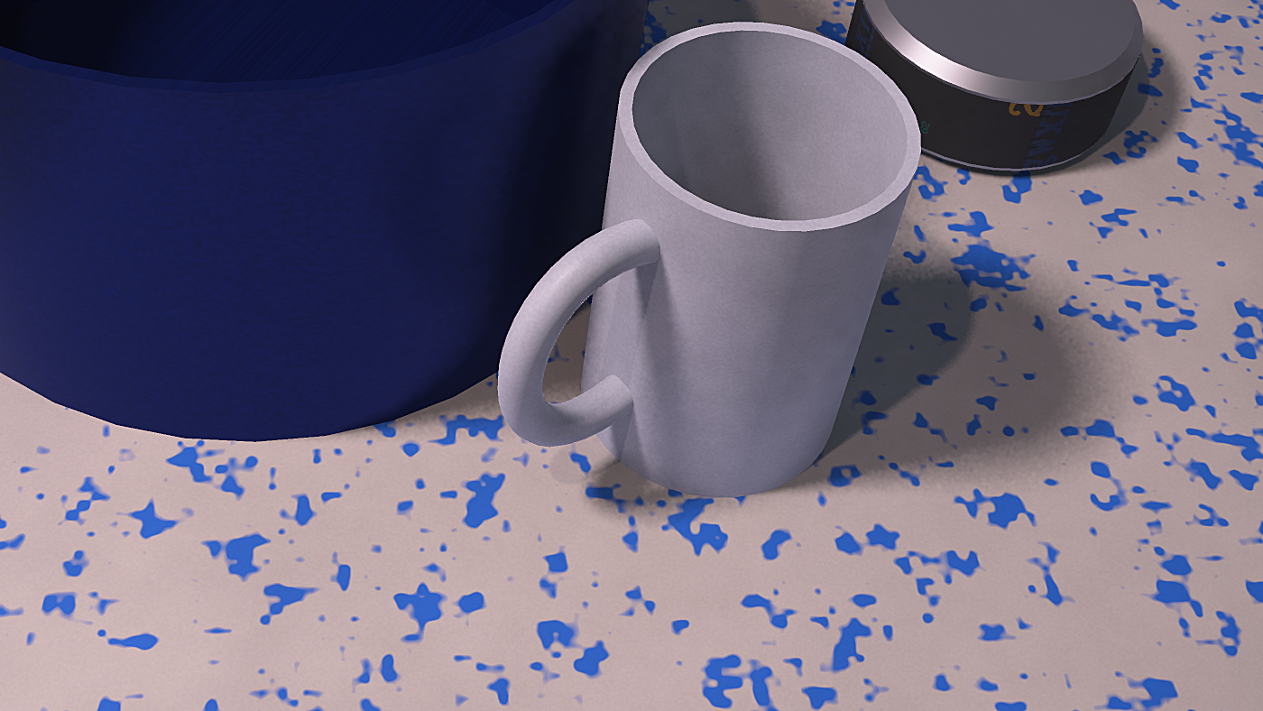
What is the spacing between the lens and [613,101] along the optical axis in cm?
40.7

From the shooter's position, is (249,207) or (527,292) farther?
(527,292)

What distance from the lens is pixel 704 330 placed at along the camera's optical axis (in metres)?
0.374

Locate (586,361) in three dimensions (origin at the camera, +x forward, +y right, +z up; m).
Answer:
(0.425, -0.011, -0.001)

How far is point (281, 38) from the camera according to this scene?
0.505 m

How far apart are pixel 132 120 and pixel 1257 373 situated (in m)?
0.304

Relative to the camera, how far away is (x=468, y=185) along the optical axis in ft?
1.221

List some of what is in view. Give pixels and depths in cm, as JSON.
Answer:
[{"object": "mug", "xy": [715, 286], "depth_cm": 36.3}]

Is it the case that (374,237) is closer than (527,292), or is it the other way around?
(374,237)

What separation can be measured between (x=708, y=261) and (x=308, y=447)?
0.119m

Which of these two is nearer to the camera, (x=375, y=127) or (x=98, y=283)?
(x=375, y=127)

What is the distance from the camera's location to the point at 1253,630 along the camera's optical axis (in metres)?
0.412

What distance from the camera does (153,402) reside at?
1.328ft

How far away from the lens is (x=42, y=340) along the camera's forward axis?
15.63 inches

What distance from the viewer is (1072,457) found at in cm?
44.0

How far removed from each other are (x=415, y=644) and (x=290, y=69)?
0.632 feet

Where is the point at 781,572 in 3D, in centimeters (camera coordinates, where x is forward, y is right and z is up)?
(40.8, 3.6, -5.2)

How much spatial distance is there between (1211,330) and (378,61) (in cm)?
25.1
